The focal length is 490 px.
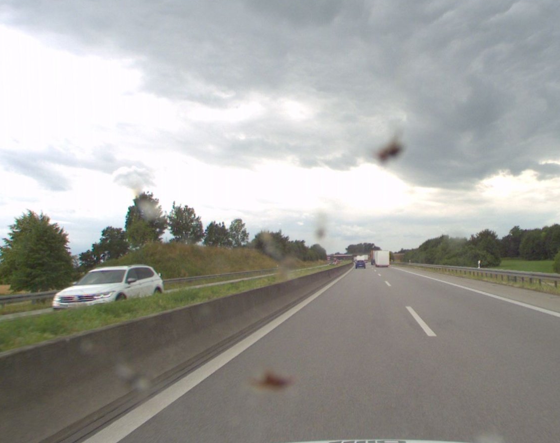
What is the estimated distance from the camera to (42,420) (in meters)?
4.48

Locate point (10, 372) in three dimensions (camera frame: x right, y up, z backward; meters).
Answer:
(-2.16, -1.24, -4.34)

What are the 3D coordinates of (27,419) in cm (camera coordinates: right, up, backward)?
(-207, -166, -441)

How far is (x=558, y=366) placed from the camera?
6050 millimetres

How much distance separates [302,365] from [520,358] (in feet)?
10.7

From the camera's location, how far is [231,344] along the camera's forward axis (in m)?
9.11

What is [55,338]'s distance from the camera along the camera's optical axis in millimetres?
5543

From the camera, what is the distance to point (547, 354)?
22.3 ft

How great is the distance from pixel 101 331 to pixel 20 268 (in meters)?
43.5

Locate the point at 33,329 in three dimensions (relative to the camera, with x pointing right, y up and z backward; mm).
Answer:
(-2640, -1196, -5822)

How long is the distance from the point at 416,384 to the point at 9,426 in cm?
398

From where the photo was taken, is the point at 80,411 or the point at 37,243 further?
the point at 37,243

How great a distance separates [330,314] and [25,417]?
9.81 metres

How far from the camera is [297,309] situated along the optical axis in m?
15.1

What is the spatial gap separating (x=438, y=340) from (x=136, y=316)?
515 centimetres

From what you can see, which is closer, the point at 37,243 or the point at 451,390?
the point at 451,390

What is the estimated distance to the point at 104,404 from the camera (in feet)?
17.3

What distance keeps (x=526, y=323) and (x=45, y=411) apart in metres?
9.47

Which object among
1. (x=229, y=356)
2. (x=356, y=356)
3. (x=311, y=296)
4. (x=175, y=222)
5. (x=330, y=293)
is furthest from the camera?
(x=175, y=222)

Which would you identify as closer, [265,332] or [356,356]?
[356,356]

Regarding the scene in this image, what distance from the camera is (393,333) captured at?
955 centimetres

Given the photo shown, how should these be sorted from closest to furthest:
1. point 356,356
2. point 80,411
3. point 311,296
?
point 80,411, point 356,356, point 311,296

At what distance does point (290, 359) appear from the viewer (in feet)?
24.5
